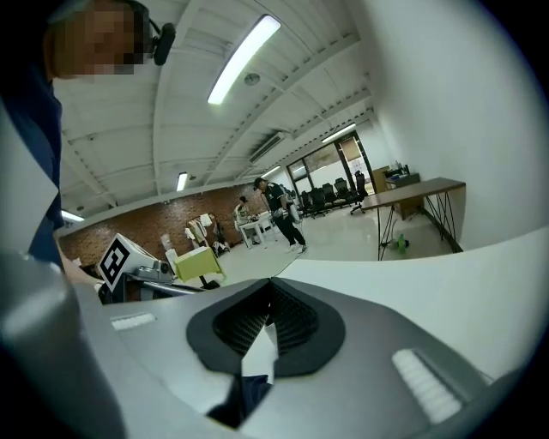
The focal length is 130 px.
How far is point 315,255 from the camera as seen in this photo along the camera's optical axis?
6.937 ft

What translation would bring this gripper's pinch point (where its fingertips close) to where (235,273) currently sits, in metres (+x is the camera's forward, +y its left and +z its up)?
(2.351, 0.736, -1.113)

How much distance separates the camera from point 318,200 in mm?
4534

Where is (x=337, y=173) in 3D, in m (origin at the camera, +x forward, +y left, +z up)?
(4.246, -2.341, 1.508)

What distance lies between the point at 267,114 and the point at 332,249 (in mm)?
2929

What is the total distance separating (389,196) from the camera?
1.033 metres

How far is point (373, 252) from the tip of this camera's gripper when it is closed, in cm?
199.2

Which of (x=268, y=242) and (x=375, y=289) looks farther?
(x=268, y=242)

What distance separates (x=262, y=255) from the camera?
2.940 m

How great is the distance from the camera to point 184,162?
2.729 metres

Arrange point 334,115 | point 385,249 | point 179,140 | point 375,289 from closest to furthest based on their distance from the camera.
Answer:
1. point 375,289
2. point 385,249
3. point 179,140
4. point 334,115

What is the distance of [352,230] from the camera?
7.894 feet

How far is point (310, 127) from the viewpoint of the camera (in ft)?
10.133

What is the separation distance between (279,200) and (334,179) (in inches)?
124.16

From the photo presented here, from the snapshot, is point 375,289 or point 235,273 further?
point 235,273

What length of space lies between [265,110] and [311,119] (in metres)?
1.737

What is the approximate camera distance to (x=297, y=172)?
4685mm

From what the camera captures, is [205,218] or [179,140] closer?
[179,140]

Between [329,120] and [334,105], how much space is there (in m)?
0.744

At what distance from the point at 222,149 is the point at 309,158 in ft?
10.163

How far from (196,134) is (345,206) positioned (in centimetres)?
484.6

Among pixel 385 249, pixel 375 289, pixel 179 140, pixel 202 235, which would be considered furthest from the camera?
pixel 202 235

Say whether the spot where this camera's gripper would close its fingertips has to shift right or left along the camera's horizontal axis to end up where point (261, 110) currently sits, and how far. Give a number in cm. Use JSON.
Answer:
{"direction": "left", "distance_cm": 19.0}

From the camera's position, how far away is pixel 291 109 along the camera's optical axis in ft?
7.711

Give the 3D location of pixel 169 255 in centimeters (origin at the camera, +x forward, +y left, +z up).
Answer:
(315.6, 302.7, -119.0)

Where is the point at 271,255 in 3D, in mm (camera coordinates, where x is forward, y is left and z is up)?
(2765, 15, -881)

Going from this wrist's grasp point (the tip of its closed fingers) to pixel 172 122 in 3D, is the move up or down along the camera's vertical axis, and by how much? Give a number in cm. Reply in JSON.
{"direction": "up", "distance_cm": 155.3}
